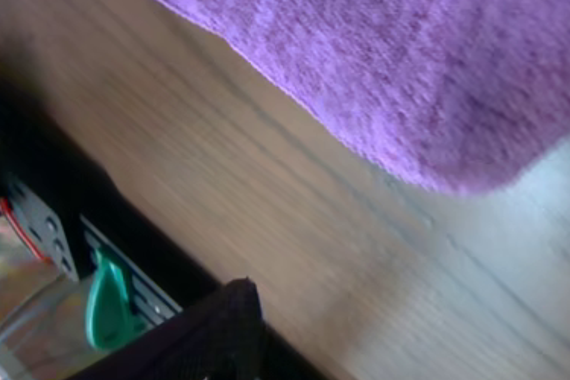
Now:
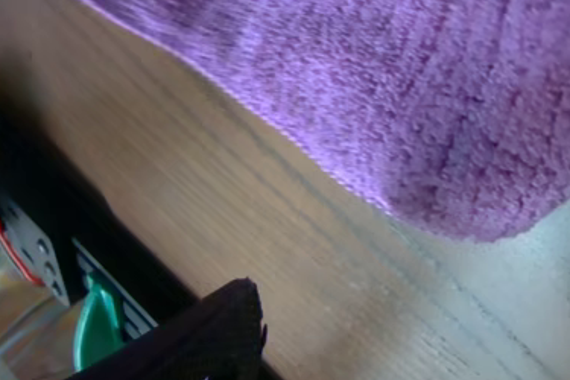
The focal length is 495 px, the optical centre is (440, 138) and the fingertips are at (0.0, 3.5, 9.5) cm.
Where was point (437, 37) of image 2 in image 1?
[429, 7]
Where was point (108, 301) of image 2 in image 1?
[118, 275]
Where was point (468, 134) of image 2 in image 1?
[456, 95]
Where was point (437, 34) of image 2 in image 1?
[429, 4]
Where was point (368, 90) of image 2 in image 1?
[367, 58]
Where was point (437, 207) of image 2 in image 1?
[432, 163]
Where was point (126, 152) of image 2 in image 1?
[131, 130]
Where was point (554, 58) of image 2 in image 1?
[533, 23]
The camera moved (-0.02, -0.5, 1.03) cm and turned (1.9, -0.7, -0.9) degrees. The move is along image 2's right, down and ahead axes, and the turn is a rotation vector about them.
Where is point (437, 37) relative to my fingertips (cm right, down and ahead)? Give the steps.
Match in image 1: (429, 7)
Lens distortion: small
Corrected for the turn = (429, 7) rotated by (-1.9, 0.7, 0.9) degrees = (437, 24)
Disparity in y = 24 − 37 = -13 px
Pixels from centre = 24 − 138 = -114 px
Depth = (focal length × move down − pixels from centre × move ahead) / disparity = (495 × (-0.5) − (-114) × 1.03) / (-13) = (-247.5 − (-117.42)) / (-13) = -130.08 / (-13) = 10.0 cm
Right of the camera = (x − centre x) × depth / focal length = (437 − 440) × 10.0 / 495 = -0.1 cm
Down from the camera = (y − centre y) × depth / focal length = (37 − 138) × 10.0 / 495 = -2.0 cm
Offset = (right, down, depth) − fingertips = (-0.1, -2.0, 10.0) − (0.0, 3.5, 9.5) = (-0.1, -5.5, 0.5) cm
Would the fingertips close on that exact spot? no
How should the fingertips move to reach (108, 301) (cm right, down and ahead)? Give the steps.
Match in image 1: (118, 275)
Lens distortion: small, but there's too little parallax to triangulate reliably
Depth by eye ≈ 25.8 cm
Right of the camera ≈ -17.5 cm
Down from the camera ≈ 8.6 cm
Offset = (right, down, depth) − fingertips = (-17.5, 8.6, 25.8) − (0.0, 3.5, 9.5) = (-17.5, 5.1, 16.3) cm
Would the fingertips close on that exact spot? no
